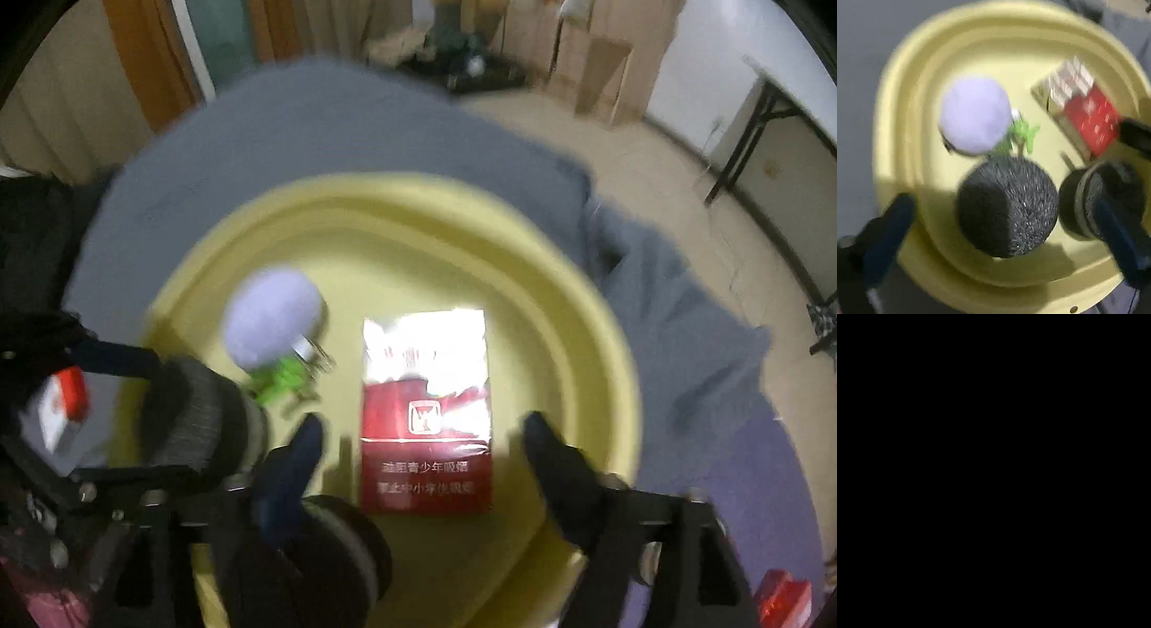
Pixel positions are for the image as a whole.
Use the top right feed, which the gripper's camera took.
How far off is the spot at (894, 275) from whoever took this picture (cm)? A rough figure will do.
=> The camera is 14 cm from the spot at (894, 275).
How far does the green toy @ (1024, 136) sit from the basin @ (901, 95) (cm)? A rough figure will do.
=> Approximately 9 cm.
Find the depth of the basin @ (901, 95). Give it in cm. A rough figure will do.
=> I'd say 12 cm.
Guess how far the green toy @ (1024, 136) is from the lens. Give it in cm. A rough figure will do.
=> It's 16 cm away.
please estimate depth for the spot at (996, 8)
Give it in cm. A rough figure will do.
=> I'd estimate 15 cm.
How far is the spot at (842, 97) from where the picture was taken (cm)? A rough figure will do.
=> It's roughly 14 cm from the lens.
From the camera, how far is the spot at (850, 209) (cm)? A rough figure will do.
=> It's about 13 cm away.
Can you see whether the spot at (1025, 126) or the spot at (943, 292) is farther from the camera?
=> Farther: the spot at (1025, 126)
